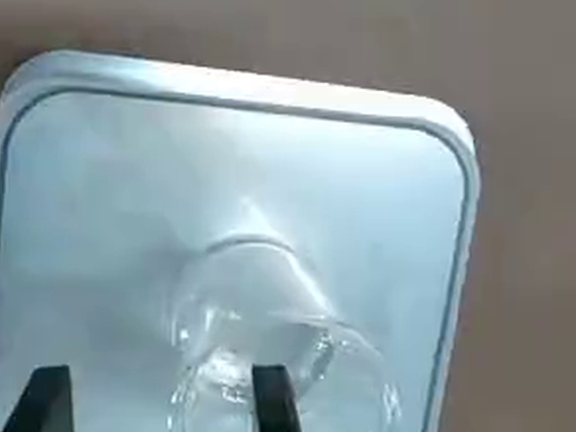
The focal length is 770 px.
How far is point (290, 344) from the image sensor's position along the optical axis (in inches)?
8.81

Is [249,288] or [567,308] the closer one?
[249,288]

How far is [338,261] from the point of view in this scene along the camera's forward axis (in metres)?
0.228

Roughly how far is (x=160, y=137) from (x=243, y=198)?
1.16 inches

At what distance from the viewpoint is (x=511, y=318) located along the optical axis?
279 mm

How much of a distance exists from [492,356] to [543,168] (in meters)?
0.068

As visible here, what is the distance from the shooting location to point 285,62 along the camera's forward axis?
241 mm

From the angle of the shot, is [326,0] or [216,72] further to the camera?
[326,0]

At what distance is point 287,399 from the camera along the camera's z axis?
139 mm

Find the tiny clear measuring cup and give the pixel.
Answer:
[267,346]

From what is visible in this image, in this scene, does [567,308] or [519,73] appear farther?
[567,308]

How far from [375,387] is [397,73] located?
3.84 inches

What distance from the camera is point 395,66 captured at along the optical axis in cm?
24.8

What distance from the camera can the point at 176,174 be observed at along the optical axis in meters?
0.214

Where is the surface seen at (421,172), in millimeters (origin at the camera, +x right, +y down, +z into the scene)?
(38, -13, 226)

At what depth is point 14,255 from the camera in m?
0.212

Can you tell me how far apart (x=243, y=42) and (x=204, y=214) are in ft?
0.190

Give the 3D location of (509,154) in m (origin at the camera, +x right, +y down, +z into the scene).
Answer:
(0.074, -0.021, 0.263)
